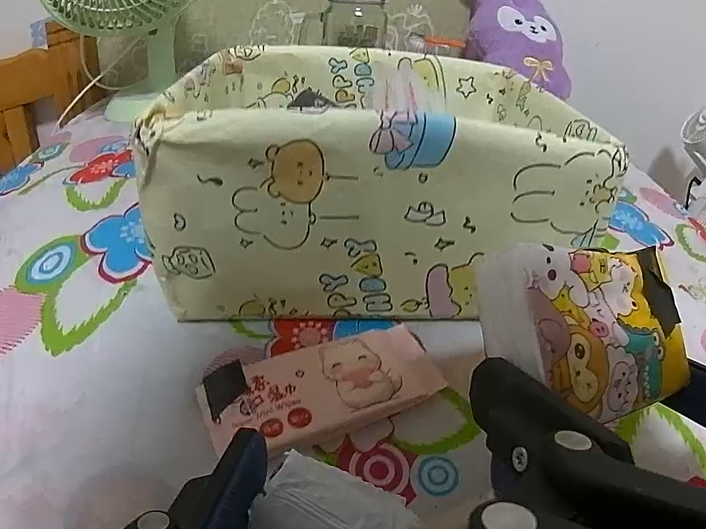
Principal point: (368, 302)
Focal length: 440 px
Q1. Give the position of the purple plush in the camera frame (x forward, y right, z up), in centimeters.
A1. (46.1, 18.4, 36.9)

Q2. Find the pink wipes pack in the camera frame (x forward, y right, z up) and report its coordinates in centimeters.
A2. (16.3, -2.1, -2.4)

